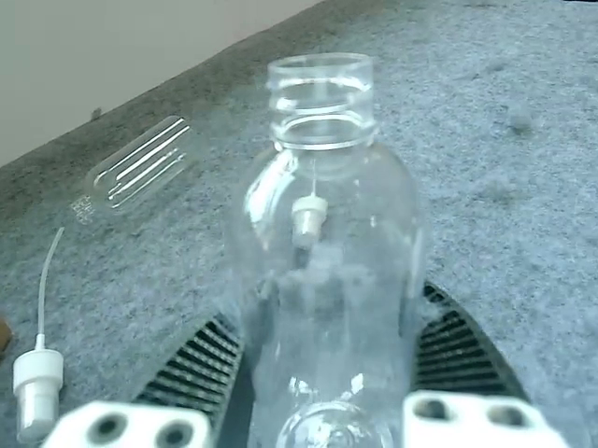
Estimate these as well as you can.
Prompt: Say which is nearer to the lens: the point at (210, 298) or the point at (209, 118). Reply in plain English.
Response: The point at (210, 298) is closest.

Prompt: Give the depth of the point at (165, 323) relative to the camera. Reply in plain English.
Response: I'd estimate 24.8 cm.

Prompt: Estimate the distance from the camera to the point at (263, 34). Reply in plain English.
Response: Close to 60.1 cm.

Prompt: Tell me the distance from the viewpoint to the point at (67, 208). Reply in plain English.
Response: Depth: 35.5 cm.

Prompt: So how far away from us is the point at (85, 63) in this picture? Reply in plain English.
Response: I'd say 43.3 cm.

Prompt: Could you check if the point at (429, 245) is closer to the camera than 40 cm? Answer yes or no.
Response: yes

